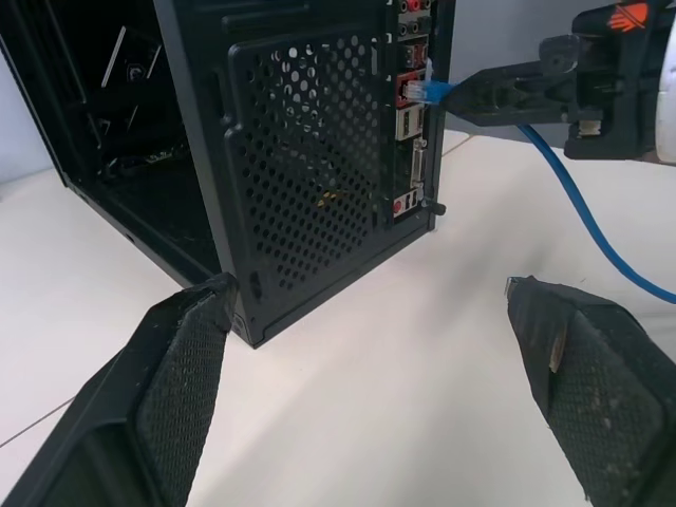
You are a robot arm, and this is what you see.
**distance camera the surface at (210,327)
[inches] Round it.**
approximately 3 in

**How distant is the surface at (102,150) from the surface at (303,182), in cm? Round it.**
approximately 34 cm

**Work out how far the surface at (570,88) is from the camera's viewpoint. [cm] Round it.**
approximately 17 cm

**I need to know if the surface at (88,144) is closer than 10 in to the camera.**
no

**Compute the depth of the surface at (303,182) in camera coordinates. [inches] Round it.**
approximately 9 in

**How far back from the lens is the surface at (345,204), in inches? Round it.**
approximately 11 in

